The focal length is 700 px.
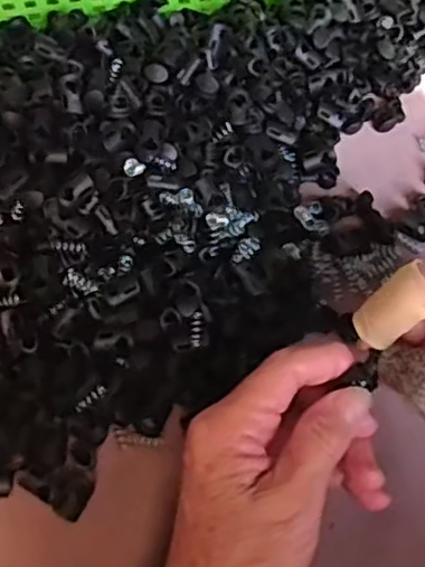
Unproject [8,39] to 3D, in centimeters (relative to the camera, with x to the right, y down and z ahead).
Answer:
(-12.0, -14.3, 39.6)

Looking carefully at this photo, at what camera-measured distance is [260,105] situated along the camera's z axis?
0.381 metres

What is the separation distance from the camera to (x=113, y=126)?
347 millimetres

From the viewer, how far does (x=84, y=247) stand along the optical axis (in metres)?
0.345

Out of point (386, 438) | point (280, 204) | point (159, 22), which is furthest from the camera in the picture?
point (159, 22)

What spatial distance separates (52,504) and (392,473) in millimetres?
156

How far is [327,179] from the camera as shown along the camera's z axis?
40.0 cm

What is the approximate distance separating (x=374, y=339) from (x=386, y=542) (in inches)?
4.11

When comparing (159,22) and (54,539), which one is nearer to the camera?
(54,539)

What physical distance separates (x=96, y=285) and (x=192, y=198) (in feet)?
0.214

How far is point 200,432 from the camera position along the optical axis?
0.284 meters

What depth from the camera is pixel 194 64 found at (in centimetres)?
36.2

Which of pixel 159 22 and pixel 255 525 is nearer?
pixel 255 525

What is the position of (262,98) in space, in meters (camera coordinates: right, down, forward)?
(0.028, -0.102, 0.378)

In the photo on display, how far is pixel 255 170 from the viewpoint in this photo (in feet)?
1.205

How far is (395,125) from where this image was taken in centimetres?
41.9

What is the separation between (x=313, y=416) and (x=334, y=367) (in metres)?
0.023

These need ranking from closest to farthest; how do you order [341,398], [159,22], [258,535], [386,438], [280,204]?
[258,535] → [341,398] → [386,438] → [280,204] → [159,22]

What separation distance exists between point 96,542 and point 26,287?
121 mm

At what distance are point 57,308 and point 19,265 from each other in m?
0.028

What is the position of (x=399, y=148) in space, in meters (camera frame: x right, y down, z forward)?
(0.113, -0.082, 0.417)

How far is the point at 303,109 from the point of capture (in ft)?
1.293
